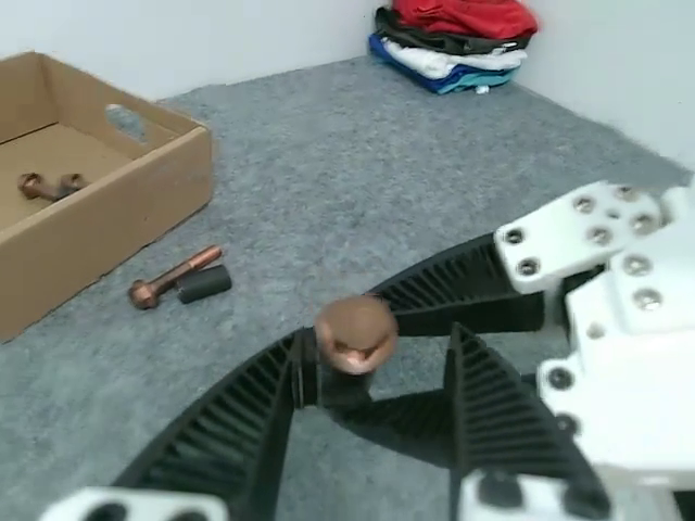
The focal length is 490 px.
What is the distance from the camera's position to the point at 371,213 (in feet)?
1.409

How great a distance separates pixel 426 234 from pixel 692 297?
1.044ft

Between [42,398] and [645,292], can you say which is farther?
[42,398]

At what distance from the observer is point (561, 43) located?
0.644 meters

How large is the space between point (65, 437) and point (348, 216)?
25.7 cm

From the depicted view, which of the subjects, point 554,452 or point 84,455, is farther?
point 84,455

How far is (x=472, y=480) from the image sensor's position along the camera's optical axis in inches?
3.03

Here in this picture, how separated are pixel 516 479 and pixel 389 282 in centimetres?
8.6

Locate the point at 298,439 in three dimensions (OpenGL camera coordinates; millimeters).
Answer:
(-27, -99, -273)

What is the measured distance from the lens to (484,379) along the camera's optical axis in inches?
4.04

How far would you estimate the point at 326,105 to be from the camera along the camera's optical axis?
56.8 cm

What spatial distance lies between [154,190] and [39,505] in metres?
0.198

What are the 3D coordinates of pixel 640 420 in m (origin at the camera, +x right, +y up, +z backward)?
(0.059, -0.032, -0.098)

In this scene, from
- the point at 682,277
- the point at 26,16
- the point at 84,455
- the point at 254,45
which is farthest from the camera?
the point at 254,45

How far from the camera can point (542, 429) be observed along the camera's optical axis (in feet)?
0.285

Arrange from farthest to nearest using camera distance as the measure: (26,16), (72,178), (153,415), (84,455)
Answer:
1. (26,16)
2. (72,178)
3. (153,415)
4. (84,455)

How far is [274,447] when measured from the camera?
0.096 metres

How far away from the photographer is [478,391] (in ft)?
0.328

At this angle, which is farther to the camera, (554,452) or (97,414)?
(97,414)

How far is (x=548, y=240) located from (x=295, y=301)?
0.778 ft

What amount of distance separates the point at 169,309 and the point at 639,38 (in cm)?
60.0

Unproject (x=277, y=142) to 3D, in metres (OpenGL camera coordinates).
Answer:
(-0.069, 0.118, -0.492)

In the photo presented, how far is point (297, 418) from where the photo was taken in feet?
0.922
